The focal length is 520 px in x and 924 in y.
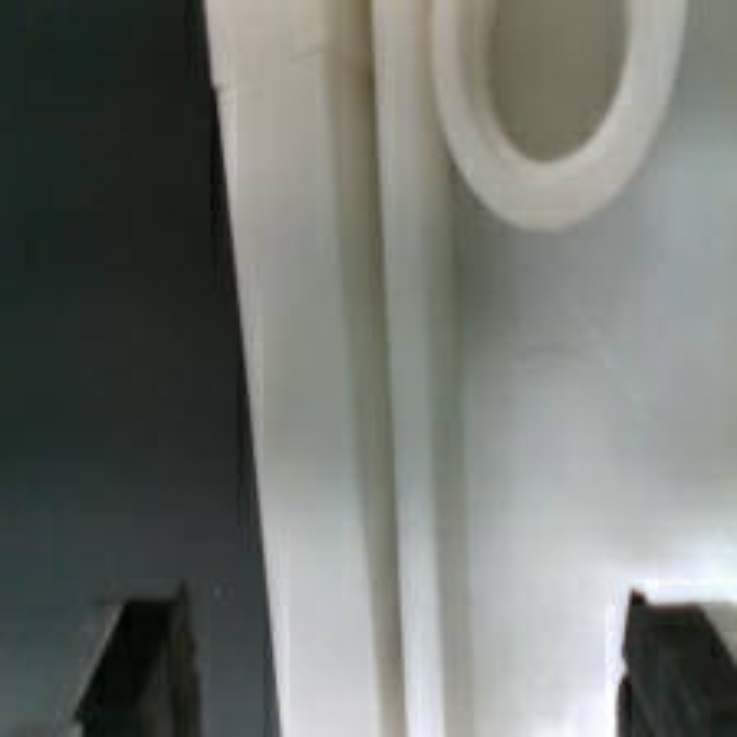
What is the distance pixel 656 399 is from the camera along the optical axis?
0.097 meters

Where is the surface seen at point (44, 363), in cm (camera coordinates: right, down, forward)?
(-9.4, 0.0, 14.9)

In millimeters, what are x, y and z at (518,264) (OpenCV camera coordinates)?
(28, -11, 102)

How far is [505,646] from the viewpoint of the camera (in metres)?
0.111

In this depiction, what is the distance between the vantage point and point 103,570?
150 mm

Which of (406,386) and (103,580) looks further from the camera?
(103,580)

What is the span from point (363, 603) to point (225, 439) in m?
0.056

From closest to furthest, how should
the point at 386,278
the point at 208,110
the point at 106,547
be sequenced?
the point at 386,278
the point at 208,110
the point at 106,547

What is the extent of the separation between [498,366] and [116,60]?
10.2 cm

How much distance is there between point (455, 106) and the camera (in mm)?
82

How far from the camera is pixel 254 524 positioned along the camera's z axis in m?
0.132

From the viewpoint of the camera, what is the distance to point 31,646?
6.46 inches

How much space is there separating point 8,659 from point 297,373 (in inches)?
5.59

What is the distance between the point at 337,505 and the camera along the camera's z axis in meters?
0.091

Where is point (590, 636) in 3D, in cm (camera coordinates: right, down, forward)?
(4.4, 3.1, 10.5)

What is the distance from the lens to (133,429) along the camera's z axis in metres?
0.142

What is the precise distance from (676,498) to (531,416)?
27 mm

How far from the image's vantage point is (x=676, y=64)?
0.293ft

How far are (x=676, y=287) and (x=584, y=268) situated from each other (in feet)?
0.051

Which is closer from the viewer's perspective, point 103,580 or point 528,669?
point 528,669

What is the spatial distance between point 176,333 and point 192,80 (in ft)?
0.117

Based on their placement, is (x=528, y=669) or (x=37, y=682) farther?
(x=37, y=682)

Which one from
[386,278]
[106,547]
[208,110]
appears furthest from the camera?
[106,547]
